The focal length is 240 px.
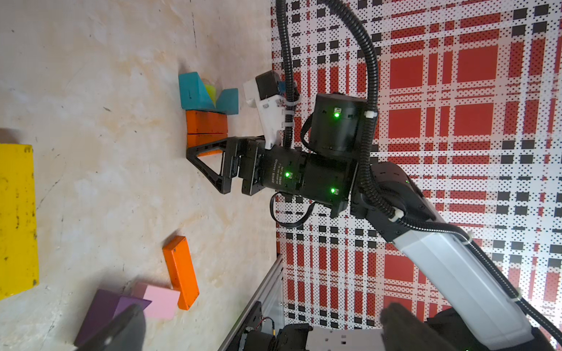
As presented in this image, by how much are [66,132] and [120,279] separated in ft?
0.45

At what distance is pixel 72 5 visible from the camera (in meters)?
0.18

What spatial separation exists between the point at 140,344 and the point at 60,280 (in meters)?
0.14

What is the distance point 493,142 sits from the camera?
584 millimetres

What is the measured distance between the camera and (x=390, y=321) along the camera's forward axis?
91 mm

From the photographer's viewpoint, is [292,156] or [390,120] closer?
[292,156]

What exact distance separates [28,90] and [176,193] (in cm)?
16.8

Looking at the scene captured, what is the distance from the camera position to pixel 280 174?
0.31 m

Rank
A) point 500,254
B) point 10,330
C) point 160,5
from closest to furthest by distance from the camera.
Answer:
point 10,330
point 160,5
point 500,254

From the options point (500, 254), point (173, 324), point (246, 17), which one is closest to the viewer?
point (173, 324)

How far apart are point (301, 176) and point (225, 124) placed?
0.521ft

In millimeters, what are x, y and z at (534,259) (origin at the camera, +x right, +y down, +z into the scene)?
(562, 177, 590)

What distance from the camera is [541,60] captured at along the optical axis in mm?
548

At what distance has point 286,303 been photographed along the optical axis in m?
0.78

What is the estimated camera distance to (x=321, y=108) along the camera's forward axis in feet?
0.92

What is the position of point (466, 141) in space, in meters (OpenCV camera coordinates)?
(0.423, -0.073, 0.598)

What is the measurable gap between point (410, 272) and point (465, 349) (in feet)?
1.21

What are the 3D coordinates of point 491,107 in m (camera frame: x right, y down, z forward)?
(0.460, -0.141, 0.578)

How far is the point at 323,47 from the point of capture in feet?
2.16

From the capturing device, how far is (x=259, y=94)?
0.32 m

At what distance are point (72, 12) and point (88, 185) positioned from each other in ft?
0.43

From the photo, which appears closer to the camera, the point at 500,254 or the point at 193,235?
the point at 193,235

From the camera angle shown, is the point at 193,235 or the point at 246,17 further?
the point at 246,17
